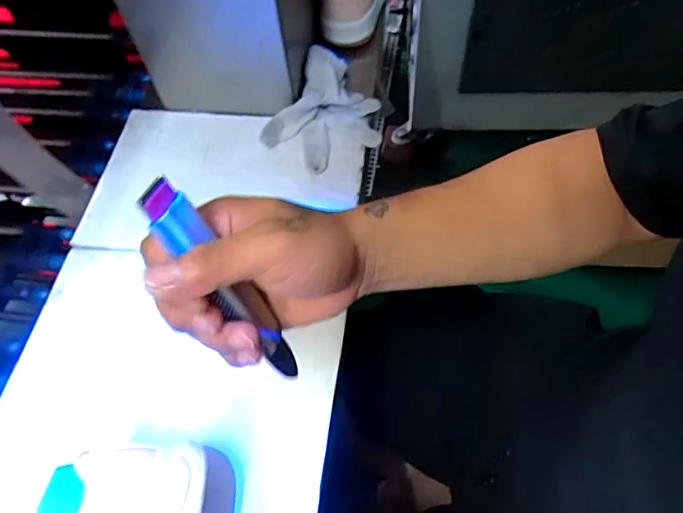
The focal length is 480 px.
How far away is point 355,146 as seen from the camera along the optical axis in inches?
22.01

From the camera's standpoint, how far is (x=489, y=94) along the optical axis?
1292mm

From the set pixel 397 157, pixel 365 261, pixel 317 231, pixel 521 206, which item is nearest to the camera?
pixel 317 231

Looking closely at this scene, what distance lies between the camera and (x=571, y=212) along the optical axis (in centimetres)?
33.5

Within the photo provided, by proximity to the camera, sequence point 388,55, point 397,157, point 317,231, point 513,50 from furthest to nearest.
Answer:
point 388,55
point 397,157
point 513,50
point 317,231

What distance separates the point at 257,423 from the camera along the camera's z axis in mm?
410

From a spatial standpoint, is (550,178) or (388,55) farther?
(388,55)

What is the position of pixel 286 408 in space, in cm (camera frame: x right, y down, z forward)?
(-4.8, 13.2, 42.0)

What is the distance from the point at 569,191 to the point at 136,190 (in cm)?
43.5

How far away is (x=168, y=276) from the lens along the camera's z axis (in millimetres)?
224

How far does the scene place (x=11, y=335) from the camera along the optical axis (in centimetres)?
51.0

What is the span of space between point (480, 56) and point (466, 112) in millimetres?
217

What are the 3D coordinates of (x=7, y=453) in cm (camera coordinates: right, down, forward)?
(-27.1, 16.0, 39.3)

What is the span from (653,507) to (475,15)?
1.030 meters

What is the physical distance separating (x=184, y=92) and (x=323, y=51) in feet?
0.583

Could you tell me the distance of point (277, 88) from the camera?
551 millimetres

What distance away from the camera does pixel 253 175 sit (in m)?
0.548

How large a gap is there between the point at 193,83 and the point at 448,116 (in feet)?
3.209

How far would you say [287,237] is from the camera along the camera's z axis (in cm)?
23.6

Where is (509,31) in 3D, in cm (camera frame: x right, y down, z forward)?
(38.7, -51.8, 111.2)

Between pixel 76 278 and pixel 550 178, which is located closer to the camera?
pixel 550 178

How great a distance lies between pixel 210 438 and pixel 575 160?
358 mm

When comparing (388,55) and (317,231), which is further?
(388,55)
